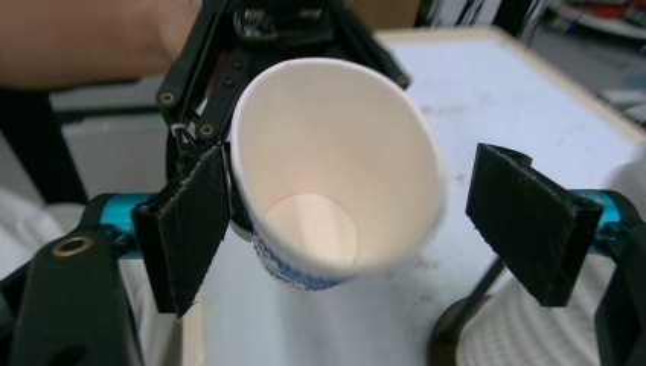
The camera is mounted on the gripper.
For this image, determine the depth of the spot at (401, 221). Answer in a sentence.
That's 12.2 centimetres.

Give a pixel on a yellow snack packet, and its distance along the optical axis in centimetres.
I can't spot any yellow snack packet.

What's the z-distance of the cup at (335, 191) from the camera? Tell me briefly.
Depth: 15.5 centimetres.

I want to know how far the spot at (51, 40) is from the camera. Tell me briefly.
Maybe 26.0 centimetres.

